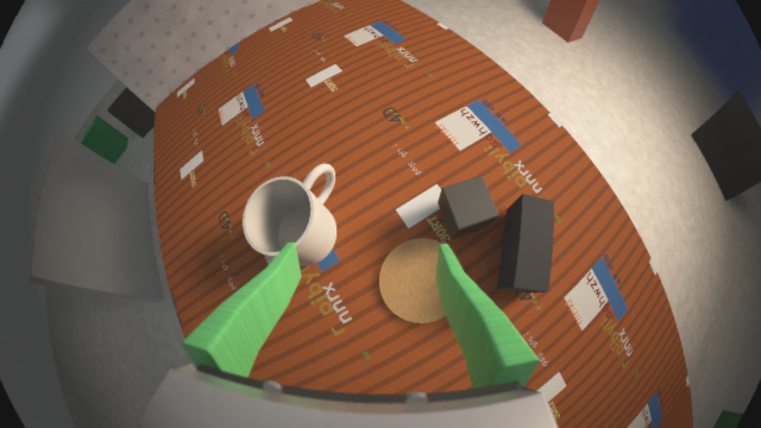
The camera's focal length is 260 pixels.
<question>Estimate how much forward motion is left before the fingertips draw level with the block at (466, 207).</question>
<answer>~123 millimeters</answer>
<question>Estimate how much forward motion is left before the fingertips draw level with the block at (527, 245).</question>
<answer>~88 millimeters</answer>
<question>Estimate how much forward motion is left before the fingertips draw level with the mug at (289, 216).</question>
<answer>~174 millimeters</answer>
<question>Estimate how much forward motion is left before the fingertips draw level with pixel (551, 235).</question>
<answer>~91 millimeters</answer>
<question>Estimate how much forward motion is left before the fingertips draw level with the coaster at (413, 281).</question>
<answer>~116 millimeters</answer>
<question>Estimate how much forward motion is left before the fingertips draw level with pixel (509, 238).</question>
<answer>~121 millimeters</answer>
